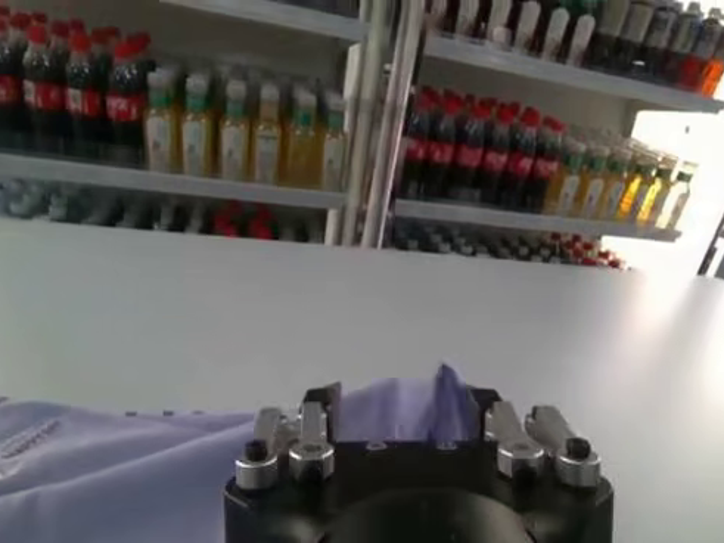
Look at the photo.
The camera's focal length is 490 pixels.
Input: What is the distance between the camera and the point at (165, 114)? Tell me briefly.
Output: Close to 0.999 m.
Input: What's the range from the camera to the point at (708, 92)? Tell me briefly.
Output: Close to 1.271 m.
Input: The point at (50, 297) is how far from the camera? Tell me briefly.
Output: It's roughly 0.399 m from the lens.
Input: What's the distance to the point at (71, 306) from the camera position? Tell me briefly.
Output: Estimated at 0.393 m.
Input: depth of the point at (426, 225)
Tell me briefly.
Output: 1.433 m or so.
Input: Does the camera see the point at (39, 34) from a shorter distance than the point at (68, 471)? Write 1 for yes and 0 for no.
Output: 0
